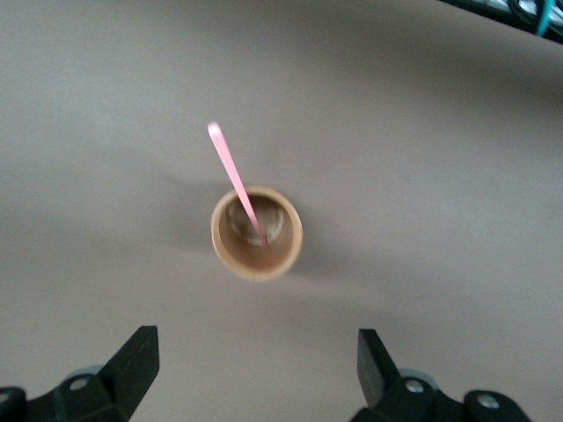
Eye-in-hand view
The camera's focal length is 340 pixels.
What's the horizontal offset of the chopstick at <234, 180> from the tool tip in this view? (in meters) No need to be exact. About 0.03 m to the left, I think.
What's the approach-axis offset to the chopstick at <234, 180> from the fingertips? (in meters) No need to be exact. Still 0.12 m.
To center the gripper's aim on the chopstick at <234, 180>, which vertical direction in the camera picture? Direction: up.
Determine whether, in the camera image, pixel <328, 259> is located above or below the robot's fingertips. Pixel <328, 259> appears above the robot's fingertips in the camera image.
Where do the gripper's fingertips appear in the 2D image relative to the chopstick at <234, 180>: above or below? The gripper's fingertips appear below the chopstick at <234, 180> in the 2D image.
